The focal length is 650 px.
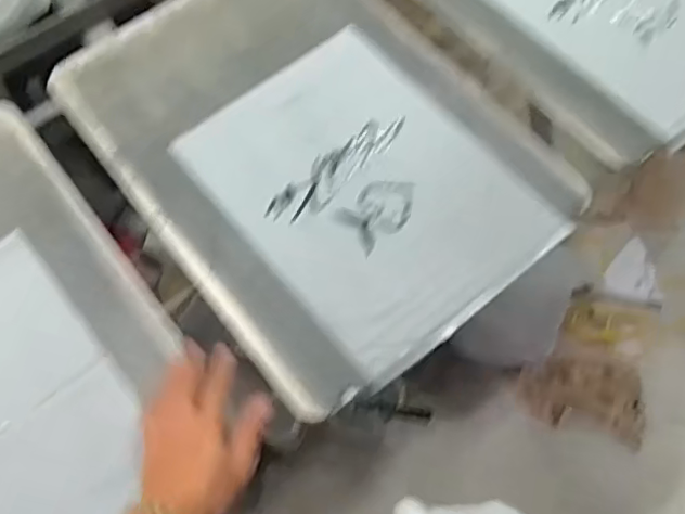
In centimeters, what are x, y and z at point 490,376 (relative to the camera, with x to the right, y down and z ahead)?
(31.6, 25.6, 138.2)

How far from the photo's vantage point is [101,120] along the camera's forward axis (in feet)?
2.484

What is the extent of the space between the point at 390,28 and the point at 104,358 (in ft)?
1.683

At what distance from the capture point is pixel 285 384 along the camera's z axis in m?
0.644

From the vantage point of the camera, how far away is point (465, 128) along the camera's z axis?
2.455 feet

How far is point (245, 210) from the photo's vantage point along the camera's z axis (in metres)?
0.715

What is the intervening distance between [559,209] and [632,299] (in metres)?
0.879

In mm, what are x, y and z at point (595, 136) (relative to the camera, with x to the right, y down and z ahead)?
(290, -138, 742)

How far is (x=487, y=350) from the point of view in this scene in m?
1.376

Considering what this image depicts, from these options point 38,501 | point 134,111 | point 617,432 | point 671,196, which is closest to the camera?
point 38,501

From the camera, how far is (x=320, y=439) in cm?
128.9

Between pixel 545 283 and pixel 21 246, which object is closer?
pixel 21 246

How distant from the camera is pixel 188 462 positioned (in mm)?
538

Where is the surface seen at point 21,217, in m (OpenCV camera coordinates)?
(-0.369, -0.045, 0.738)

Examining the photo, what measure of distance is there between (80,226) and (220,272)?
0.162 metres

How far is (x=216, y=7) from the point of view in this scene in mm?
816

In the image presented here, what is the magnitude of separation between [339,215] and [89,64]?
0.369m

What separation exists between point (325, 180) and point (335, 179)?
0.037 ft

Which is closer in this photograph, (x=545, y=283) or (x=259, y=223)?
(x=259, y=223)

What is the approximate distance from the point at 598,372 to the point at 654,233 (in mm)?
407

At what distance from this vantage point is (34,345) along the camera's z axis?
67.7cm

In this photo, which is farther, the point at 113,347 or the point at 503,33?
the point at 503,33

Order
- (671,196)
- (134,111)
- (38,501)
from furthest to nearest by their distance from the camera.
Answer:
(671,196)
(134,111)
(38,501)
